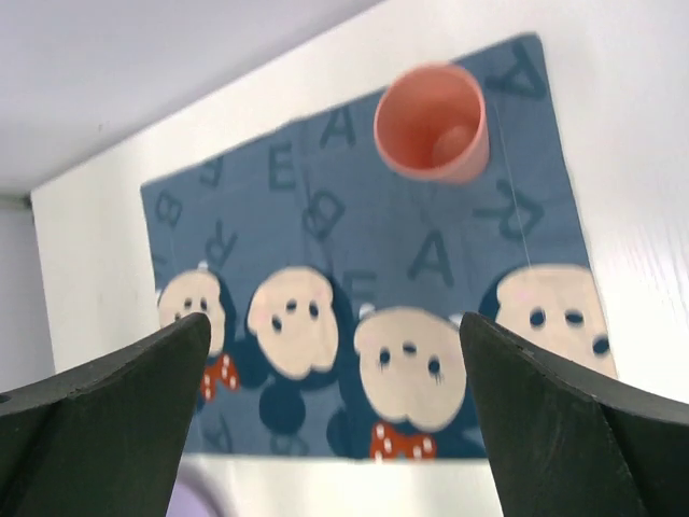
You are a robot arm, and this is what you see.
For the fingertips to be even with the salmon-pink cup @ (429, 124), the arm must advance 28.3 centimetres.
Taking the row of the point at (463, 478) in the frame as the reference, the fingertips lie above it.
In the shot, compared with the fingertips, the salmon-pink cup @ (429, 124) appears higher.
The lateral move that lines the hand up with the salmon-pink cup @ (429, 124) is 8.6 centimetres to the right.
